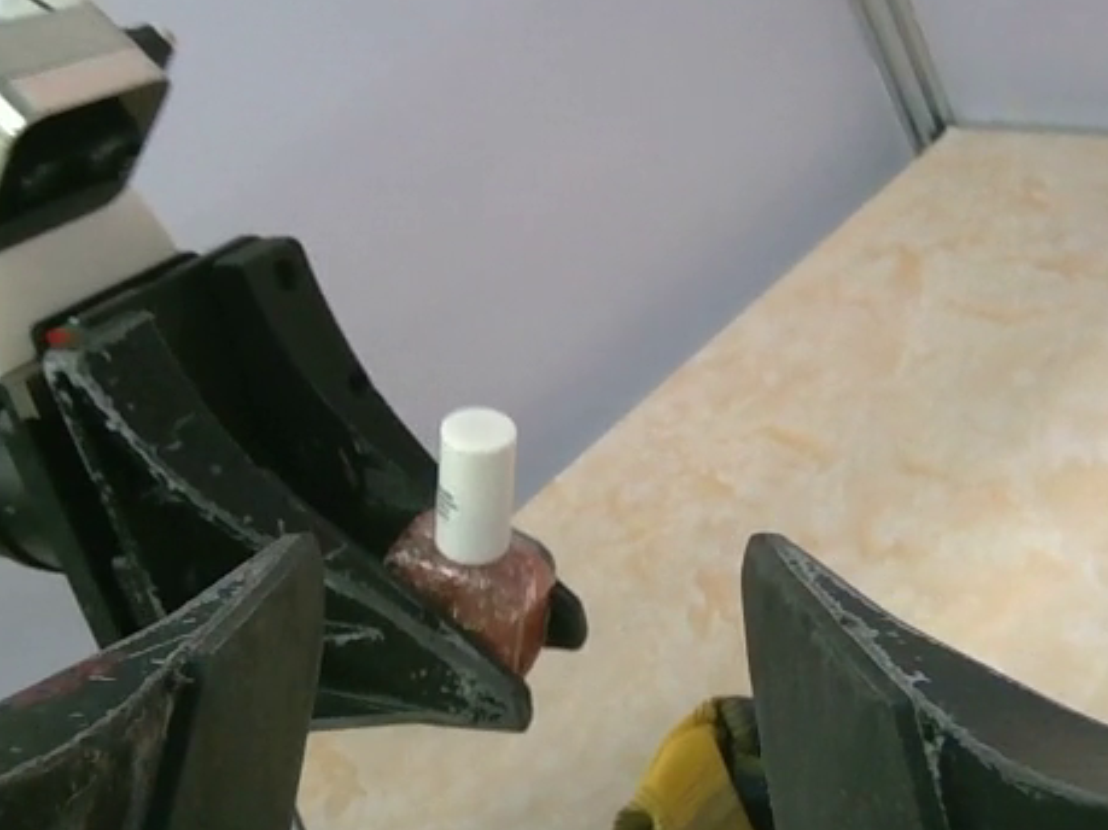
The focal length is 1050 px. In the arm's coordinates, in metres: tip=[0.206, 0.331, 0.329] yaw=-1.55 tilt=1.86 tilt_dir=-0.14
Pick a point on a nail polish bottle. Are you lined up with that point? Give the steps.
Nail polish bottle: at (467, 560)
Spot straight below the gripper: below the picture
Offset right in the picture ≈ -0.038 m
Offset up in the picture ≈ 0.060 m
Picture right, in the arm's axes = (cos(yaw), sin(yaw)) = (cos(-1.55), sin(-1.55)) = (0.021, -1.000)
Picture up, in the arm's axes = (-sin(yaw), cos(yaw)) = (1.000, 0.021)
Move = offset right × picture right + offset up × picture up = -0.038 × (0.021, -1.000) + 0.060 × (1.000, 0.021) = (0.059, 0.039) m
New position = tip + move = (0.206, 0.331) + (0.059, 0.039) = (0.265, 0.370) m
Length of the move = √(0.059² + 0.039²) = 0.071 m
Lined up (within 0.02 m)? 0.071 ≥ 0.02, so no
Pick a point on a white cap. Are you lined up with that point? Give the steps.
White cap: at (481, 435)
Spot straight below the gripper: below the picture
Offset right in the picture ≈ -0.019 m
Offset up in the picture ≈ 0.061 m
Picture right, in the arm's axes = (cos(yaw), sin(yaw)) = (cos(-1.55), sin(-1.55)) = (0.021, -1.000)
Picture up, in the arm's axes = (-sin(yaw), cos(yaw)) = (1.000, 0.021)
Move = offset right × picture right + offset up × picture up = -0.019 × (0.021, -1.000) + 0.061 × (1.000, 0.021) = (0.061, 0.020) m
New position = tip + move = (0.206, 0.331) + (0.061, 0.020) = (0.267, 0.351) m
Length of the move = √(0.061² + 0.020²) = 0.064 m
Lined up (within 0.02 m)? 0.064 ≥ 0.02, so no
